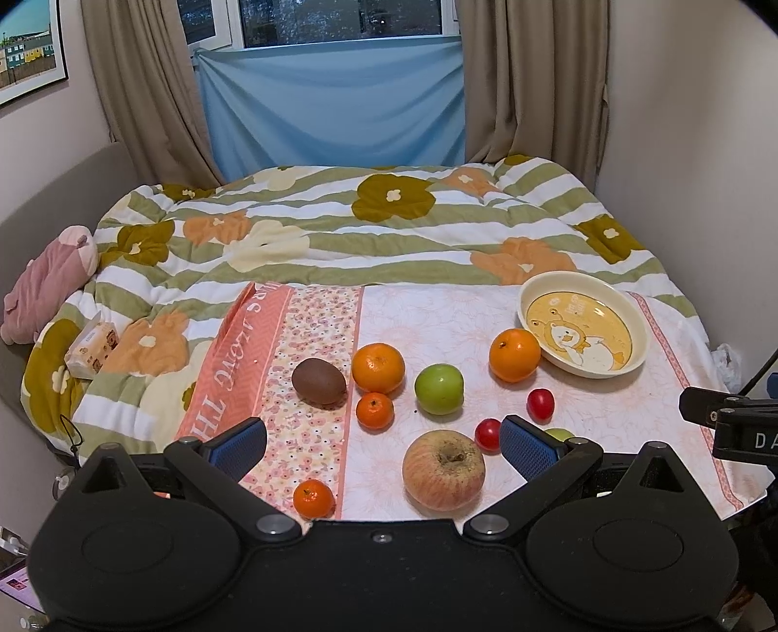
Q: Listing them left to right as the camera sees them, which should I name first, the kiwi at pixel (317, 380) or the green apple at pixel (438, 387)?
A: the kiwi
Q: If the green apple were pushed straight toward the kiwi, which way would it move from the camera's view, left or right?
A: left
